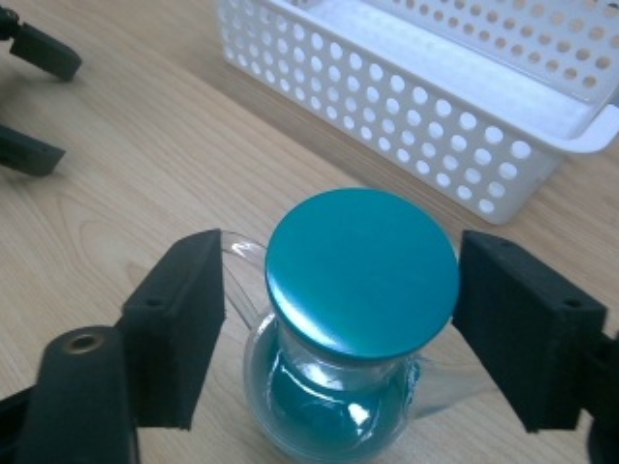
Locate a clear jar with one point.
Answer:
(333, 385)

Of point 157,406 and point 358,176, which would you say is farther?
point 358,176

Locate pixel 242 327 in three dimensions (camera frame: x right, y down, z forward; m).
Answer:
(-0.033, 0.047, 0.206)

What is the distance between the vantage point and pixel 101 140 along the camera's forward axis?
0.906ft

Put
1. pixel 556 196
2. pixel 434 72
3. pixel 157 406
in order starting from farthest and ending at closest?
1. pixel 434 72
2. pixel 556 196
3. pixel 157 406

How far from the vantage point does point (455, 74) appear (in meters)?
0.33

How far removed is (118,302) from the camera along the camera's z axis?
0.21m

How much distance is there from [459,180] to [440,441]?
13.4cm

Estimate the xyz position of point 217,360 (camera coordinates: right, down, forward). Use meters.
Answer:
(-0.043, 0.061, 0.196)

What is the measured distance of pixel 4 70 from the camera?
314mm

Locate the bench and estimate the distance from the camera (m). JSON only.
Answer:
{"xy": [88, 223], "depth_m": 0.238}

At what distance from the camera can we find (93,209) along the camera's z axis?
0.24 metres

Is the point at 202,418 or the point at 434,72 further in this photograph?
the point at 434,72

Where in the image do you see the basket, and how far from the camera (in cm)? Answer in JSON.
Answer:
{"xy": [474, 124], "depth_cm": 20.6}

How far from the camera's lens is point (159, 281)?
7.7 centimetres

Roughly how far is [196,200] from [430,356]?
0.16 m

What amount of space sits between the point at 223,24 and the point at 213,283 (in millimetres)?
255

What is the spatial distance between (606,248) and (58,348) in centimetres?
27.4

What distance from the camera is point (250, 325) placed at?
0.21 m

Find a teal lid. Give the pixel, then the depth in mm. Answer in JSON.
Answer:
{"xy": [362, 271], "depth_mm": 93}

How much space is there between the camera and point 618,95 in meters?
0.20
